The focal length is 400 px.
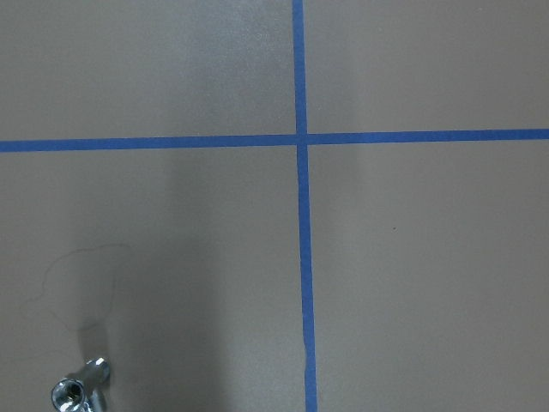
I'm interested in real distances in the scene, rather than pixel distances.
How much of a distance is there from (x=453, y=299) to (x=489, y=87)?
0.658 feet

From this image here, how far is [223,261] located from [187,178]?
8.0 cm

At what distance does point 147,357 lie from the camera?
34.4 cm

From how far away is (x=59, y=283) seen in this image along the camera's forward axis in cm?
34.4

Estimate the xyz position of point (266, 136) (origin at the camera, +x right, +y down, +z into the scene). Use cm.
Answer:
(-0.8, -6.2, 35.9)

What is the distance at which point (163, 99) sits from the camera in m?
0.357

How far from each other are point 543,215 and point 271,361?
28.4 centimetres

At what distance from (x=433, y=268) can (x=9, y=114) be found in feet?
1.324

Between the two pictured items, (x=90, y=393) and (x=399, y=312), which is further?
(x=399, y=312)

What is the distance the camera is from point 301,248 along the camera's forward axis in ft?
1.165

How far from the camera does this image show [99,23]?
0.358m

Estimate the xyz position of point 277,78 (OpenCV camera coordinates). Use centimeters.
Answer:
(0.3, -11.5, 36.3)

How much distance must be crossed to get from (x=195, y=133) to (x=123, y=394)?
0.236 meters

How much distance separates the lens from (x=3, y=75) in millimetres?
351

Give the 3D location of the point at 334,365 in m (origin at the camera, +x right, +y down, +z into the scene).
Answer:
(0.053, 0.142, 0.350)

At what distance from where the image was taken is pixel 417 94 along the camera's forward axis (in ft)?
1.207

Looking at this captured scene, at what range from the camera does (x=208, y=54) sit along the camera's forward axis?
361 mm

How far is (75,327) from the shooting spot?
0.342m

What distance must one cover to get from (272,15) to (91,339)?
0.332m
